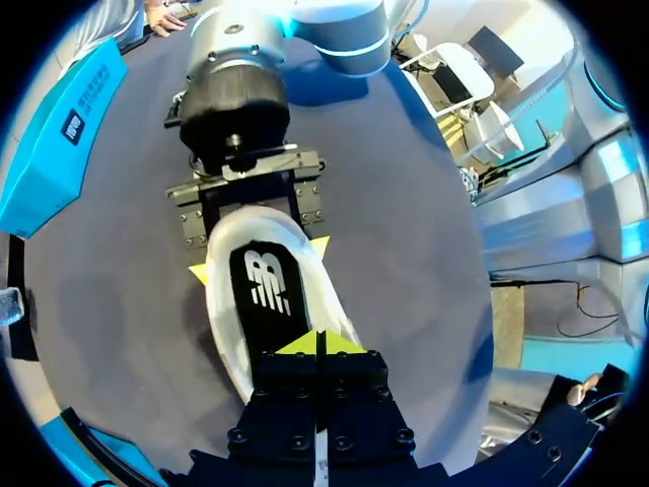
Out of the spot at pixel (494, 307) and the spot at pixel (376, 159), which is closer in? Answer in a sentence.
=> Looking at the spot at pixel (494, 307) and the spot at pixel (376, 159), what sits nearer the lens is the spot at pixel (376, 159).
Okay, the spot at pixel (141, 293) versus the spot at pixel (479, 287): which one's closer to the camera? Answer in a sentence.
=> Comparing how far the spot at pixel (141, 293) and the spot at pixel (479, 287) are from the camera, the nearer is the spot at pixel (141, 293).
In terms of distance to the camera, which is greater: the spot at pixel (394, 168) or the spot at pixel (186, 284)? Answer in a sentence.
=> Between the spot at pixel (394, 168) and the spot at pixel (186, 284), the more distant from the lens is the spot at pixel (394, 168).
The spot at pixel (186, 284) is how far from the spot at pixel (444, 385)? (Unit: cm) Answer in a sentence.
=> The real-world distance between the spot at pixel (444, 385) and the spot at pixel (186, 284) is approximately 37.3cm.
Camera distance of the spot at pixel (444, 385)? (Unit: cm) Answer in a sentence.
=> Looking through the camera, the spot at pixel (444, 385) is about 23.7cm away.
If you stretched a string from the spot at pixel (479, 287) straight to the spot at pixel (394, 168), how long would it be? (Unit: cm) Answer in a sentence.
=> Going straight from the spot at pixel (479, 287) to the spot at pixel (394, 168) covers 23.0cm.
